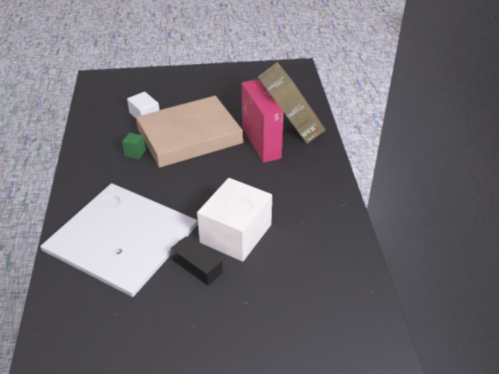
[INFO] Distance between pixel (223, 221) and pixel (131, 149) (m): 0.306
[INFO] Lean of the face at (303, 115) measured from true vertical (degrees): 0
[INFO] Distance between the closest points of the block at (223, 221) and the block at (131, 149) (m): 0.223
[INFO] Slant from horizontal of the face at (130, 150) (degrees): 90
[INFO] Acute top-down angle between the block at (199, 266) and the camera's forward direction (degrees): 49
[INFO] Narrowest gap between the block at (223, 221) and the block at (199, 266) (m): 0.022
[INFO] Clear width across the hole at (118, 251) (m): 0.013
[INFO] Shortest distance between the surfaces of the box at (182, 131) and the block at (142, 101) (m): 0.011
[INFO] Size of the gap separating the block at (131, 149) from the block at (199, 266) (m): 0.253
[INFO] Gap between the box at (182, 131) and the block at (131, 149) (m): 0.007
